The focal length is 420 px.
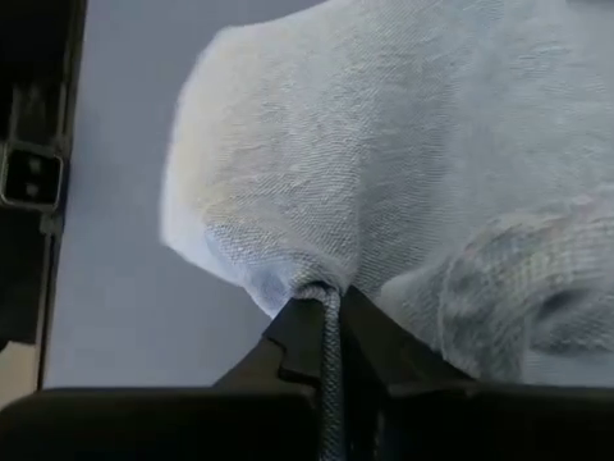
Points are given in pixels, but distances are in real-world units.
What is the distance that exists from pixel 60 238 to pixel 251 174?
249 millimetres

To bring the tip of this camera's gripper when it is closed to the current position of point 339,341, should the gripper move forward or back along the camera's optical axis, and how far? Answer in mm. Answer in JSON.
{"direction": "back", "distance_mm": 26}

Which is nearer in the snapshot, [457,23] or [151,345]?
[457,23]

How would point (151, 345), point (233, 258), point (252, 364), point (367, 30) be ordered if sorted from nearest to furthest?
point (252, 364) → point (233, 258) → point (367, 30) → point (151, 345)

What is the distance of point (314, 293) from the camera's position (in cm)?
9.6

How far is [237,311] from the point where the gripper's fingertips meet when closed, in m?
0.18

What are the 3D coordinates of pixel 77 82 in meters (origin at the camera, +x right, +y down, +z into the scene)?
(-0.193, -0.124, 0.333)

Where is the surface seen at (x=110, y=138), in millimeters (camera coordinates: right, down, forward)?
(-157, -73, 320)

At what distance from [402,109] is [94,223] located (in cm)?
25.4

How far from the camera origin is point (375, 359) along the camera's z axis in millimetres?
67

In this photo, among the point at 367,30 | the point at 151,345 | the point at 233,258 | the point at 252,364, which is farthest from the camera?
the point at 151,345

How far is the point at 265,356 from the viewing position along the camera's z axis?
2.59 inches

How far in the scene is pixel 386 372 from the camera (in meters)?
0.06

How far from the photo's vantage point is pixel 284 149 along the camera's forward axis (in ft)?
0.51

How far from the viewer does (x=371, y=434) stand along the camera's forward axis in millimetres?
66

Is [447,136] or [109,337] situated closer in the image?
[447,136]

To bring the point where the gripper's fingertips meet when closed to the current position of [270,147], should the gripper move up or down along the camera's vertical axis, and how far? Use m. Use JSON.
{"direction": "up", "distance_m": 0.050}

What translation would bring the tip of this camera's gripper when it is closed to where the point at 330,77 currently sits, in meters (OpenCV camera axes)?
(0.006, -0.081, 0.060)

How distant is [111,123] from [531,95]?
289 millimetres

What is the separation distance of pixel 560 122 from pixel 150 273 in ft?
0.87

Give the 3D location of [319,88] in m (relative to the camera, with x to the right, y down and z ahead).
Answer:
(0.005, -0.057, 0.168)

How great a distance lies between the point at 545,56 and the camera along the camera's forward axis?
0.20 metres

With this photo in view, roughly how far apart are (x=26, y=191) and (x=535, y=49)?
33.3cm

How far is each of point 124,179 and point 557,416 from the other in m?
0.33

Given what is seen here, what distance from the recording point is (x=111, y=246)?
0.31 meters

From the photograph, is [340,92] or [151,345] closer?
[340,92]

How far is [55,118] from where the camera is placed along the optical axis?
328 mm
